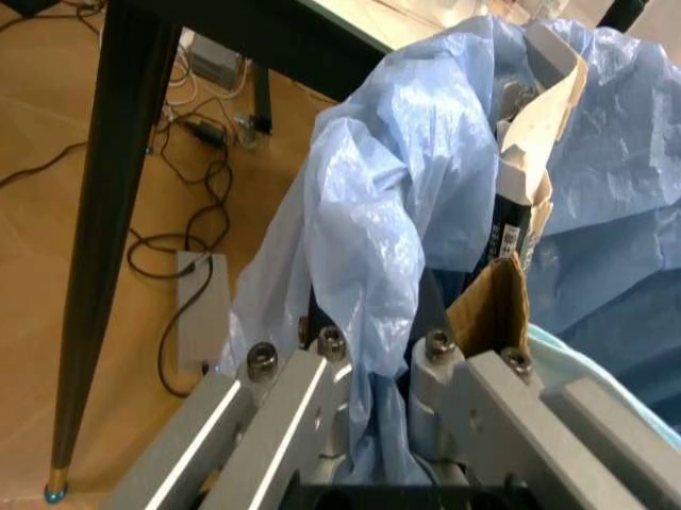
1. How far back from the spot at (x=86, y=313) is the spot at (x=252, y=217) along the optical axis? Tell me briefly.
My estimate is 79.3 cm.
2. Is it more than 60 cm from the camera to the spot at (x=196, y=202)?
Yes.
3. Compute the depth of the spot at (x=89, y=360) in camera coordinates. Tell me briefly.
Looks like 44.8 cm.
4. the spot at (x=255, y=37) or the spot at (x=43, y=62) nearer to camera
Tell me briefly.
The spot at (x=255, y=37) is in front.
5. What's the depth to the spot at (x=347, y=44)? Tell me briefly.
Looks like 22.2 cm.
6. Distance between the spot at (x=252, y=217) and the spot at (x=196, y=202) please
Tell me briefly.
Close to 18.5 cm.
